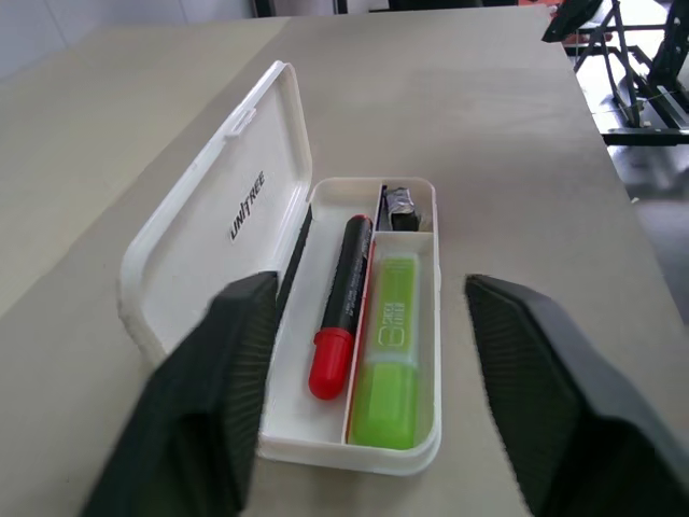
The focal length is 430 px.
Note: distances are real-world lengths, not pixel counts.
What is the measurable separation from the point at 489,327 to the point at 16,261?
313 mm

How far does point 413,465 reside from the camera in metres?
0.160

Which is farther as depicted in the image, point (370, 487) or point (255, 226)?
point (255, 226)

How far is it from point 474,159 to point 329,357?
20.3cm

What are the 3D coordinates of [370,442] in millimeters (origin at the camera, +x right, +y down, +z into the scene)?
(12, 69, 163)

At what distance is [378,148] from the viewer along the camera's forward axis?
330mm

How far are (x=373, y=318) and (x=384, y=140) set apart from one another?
187 millimetres

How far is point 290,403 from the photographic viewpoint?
18.6cm

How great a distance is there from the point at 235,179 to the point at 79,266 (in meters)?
0.154

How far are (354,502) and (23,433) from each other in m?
0.153

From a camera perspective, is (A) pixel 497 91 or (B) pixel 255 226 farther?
(A) pixel 497 91

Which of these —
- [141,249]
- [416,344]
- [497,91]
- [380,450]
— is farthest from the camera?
[497,91]

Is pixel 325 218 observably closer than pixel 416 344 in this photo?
No

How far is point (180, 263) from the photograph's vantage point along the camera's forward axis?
147 millimetres

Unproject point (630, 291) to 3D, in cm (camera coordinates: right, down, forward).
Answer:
(14.8, 1.4, 21.4)

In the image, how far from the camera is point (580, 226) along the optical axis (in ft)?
0.819

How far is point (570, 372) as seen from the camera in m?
0.061

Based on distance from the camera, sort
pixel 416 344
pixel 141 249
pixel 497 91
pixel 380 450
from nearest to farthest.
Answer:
pixel 141 249 < pixel 380 450 < pixel 416 344 < pixel 497 91

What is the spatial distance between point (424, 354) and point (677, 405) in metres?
0.104

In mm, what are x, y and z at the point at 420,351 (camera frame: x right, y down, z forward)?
(36, 40, 193)

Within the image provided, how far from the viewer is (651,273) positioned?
221 millimetres

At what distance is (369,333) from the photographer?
193mm

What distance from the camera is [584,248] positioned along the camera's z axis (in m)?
0.237
